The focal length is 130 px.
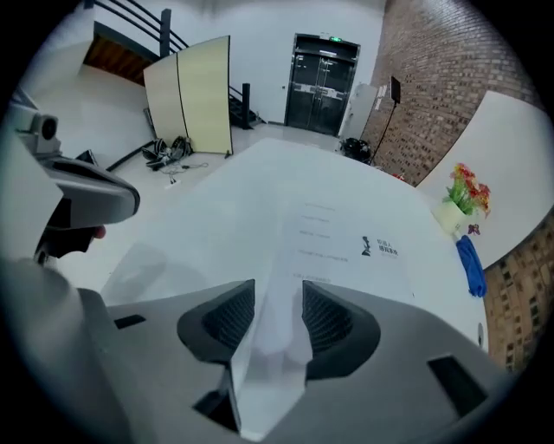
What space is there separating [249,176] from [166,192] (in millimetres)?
1735

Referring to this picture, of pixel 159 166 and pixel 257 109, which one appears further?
pixel 257 109

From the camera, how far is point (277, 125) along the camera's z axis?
416.8 cm

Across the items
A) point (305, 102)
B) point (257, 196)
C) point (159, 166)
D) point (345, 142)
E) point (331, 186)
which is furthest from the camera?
point (305, 102)

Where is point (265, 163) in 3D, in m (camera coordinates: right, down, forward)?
(-0.028, -0.126, 0.286)

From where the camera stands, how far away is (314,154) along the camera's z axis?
0.36 meters

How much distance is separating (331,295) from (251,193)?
0.18m

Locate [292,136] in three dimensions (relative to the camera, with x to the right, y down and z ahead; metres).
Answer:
(0.410, -2.253, 3.237)

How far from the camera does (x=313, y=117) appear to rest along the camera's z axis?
12.256 ft

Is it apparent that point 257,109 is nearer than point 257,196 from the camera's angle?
No

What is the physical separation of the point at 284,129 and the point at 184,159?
3.24 metres

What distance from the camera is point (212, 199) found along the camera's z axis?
195 mm

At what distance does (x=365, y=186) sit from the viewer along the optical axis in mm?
265

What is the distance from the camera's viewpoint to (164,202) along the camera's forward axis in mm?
1229

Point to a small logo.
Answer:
(381, 247)

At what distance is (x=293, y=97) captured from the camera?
3.40 metres

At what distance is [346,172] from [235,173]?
10.78 inches

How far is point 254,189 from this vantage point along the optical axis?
218mm
